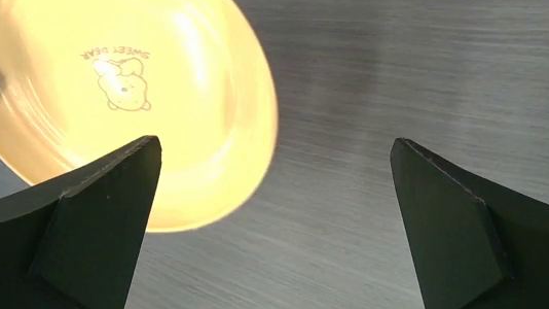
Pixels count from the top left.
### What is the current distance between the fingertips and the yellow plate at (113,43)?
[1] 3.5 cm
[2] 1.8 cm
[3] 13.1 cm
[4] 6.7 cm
[3]

